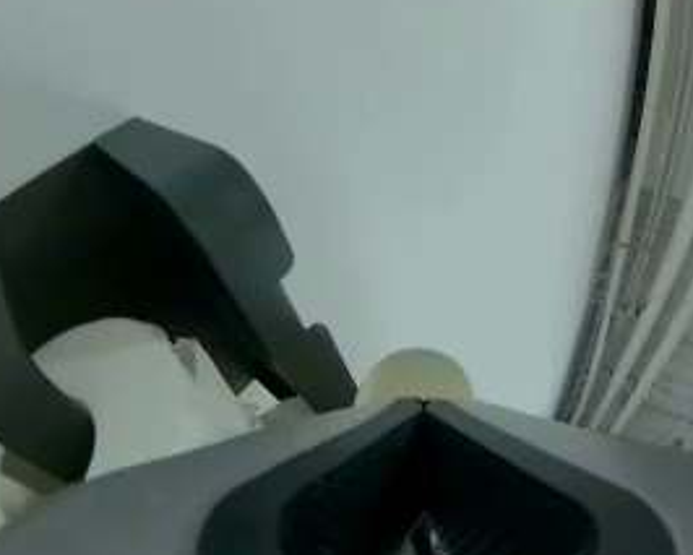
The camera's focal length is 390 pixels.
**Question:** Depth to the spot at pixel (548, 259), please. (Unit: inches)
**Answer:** The camera is 35.3 in from the spot at pixel (548, 259).

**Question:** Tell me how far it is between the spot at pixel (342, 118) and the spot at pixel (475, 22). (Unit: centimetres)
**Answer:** approx 19.9 cm

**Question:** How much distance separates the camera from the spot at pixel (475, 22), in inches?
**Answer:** Depth: 12.7 in.

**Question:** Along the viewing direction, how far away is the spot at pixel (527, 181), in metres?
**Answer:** About 0.591 m.

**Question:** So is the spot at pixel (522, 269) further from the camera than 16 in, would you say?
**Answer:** Yes

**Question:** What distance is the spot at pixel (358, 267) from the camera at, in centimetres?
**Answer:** About 34.5 cm.

